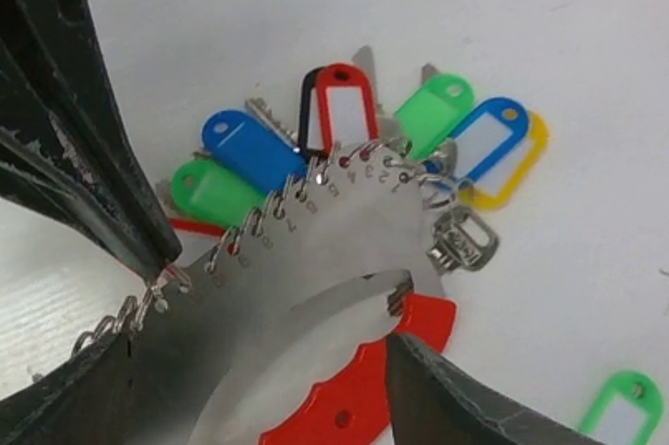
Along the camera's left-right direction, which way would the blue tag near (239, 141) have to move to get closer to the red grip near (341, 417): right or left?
right
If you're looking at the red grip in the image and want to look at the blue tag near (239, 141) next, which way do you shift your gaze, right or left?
left
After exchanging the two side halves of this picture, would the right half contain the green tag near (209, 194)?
yes
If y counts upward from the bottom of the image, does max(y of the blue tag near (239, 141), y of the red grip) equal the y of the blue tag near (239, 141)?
yes
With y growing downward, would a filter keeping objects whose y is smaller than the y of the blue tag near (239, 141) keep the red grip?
no
